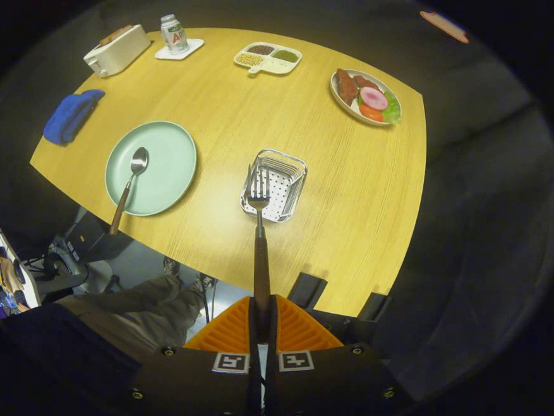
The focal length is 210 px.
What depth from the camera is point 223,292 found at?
1092mm

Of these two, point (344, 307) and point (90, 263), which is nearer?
point (344, 307)

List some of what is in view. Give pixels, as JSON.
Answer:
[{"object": "can", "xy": [174, 34]}]

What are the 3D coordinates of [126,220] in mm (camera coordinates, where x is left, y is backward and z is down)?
(304, -339, 27)

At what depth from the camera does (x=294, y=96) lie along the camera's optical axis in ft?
1.335

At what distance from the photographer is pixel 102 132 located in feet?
1.152

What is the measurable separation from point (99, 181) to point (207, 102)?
12.72 inches

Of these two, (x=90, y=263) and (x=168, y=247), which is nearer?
(x=168, y=247)

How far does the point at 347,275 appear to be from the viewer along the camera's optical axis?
366 millimetres

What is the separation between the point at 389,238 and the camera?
38.2cm

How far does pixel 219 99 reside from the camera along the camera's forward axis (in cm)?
38.9

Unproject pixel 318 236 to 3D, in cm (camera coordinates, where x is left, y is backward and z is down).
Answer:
(-7.5, -36.9, 5.9)

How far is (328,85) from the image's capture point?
423 mm

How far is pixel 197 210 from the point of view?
1.167ft

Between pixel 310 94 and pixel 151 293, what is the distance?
993 mm

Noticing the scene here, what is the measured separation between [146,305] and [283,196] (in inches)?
27.64

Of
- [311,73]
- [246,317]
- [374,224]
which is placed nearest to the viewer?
[246,317]

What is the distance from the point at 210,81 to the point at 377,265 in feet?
1.990
